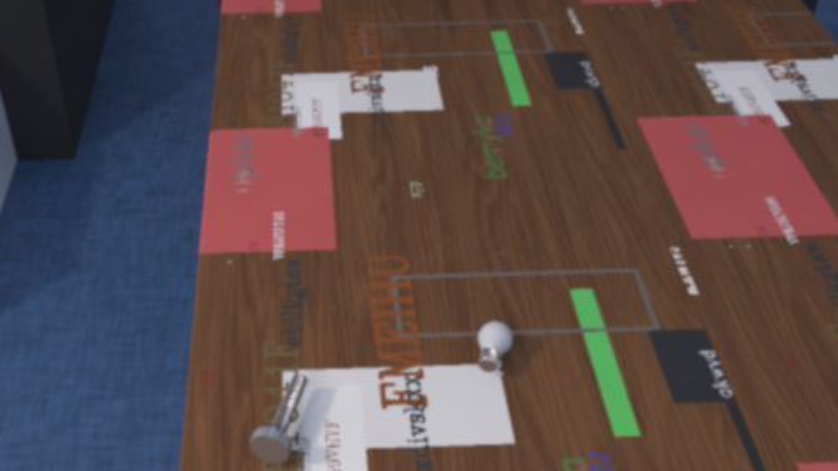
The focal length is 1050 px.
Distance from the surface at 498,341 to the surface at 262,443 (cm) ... 16.4
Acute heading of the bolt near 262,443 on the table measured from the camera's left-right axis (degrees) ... 77
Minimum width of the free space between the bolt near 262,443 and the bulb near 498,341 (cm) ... 10.6
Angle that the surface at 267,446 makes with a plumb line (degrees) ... 1
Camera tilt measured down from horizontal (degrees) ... 38
